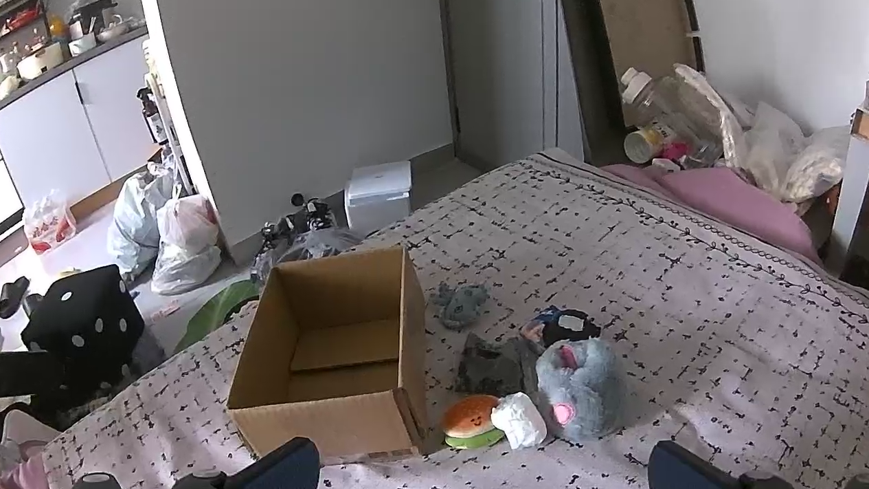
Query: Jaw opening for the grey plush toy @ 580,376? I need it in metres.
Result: Approx. 0.072 metres.
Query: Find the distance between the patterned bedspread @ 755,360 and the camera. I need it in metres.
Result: Approx. 0.483 metres.
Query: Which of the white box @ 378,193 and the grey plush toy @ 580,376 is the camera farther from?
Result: The white box.
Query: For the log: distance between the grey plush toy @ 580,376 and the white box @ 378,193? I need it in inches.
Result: Approx. 48.1 inches.
